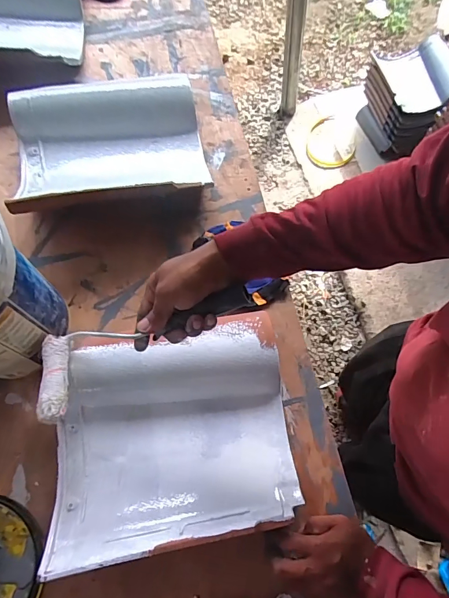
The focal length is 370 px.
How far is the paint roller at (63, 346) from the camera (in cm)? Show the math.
Edge pixels: (36, 410), (242, 284)
True size ≈ 29.2 cm
Size in the image = √((242 − 36)² + (410 − 284)²) = 241 px
Depth = focal length × true size / size in the image = 370 × 29.2 / 241 = 44.8 cm
